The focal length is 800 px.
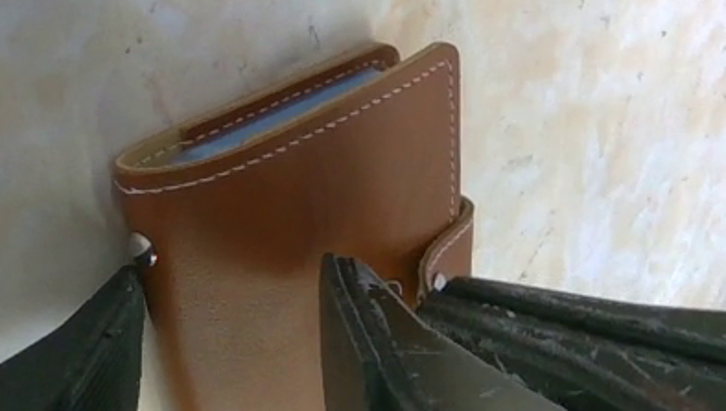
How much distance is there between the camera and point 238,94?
15.4 centimetres

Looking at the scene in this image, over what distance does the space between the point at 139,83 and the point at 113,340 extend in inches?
2.04

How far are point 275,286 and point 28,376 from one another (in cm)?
7.0

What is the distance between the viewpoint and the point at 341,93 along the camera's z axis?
154 millimetres

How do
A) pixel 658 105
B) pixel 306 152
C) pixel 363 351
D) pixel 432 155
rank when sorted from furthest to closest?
1. pixel 658 105
2. pixel 432 155
3. pixel 306 152
4. pixel 363 351

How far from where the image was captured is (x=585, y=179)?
0.280 metres

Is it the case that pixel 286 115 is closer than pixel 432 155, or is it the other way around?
pixel 286 115

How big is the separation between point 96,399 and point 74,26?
2.46 inches

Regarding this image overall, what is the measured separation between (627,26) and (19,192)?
207 millimetres

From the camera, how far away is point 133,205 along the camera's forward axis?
0.438 ft

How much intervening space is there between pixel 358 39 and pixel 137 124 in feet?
0.189

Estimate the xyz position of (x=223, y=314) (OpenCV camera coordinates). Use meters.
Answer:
(-0.027, 0.020, 0.149)

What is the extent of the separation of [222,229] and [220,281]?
11mm

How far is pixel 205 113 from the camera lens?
14.9cm

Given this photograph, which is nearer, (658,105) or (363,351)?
(363,351)

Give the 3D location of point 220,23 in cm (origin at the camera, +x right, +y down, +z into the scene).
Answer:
(-2.7, -3.4, 14.5)

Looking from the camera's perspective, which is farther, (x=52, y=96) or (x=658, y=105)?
(x=658, y=105)

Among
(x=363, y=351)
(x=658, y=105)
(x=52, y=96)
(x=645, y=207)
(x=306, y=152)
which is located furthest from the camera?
(x=645, y=207)

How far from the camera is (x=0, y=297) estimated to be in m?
0.128

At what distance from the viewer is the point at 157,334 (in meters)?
0.149

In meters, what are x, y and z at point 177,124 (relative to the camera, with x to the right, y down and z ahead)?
(-0.035, -0.015, 0.145)

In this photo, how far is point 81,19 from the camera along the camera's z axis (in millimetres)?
124

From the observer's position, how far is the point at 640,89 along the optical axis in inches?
11.35
